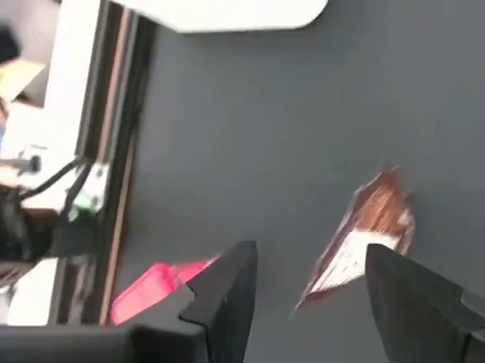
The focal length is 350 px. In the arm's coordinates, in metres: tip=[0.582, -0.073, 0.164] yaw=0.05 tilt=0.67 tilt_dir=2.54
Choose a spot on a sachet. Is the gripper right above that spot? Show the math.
Sachet: at (359, 232)
Going straight down, the gripper lands at: (419, 226)
Gap right in the image ~ -0.004 m
Gap up in the image ~ 0.003 m
Image right, in the arm's axes = (cos(yaw), sin(yaw)) = (cos(0.05), sin(0.05)) = (0.999, 0.050)
Image up, in the arm's axes = (-sin(yaw), cos(yaw)) = (-0.050, 0.999)
Move = gap right * image right + gap up * image up = -0.004 * (0.999, 0.050) + 0.003 * (-0.050, 0.999) = (-0.004, 0.003) m
New position = tip + move = (0.582, -0.073) + (-0.004, 0.003) = (0.578, -0.070) m
Distance to move = sqrt((-0.004)**2 + 0.003**2) = 0.005 m
Lined up (within 0.02 m)? 0.005 < 0.02, so yes
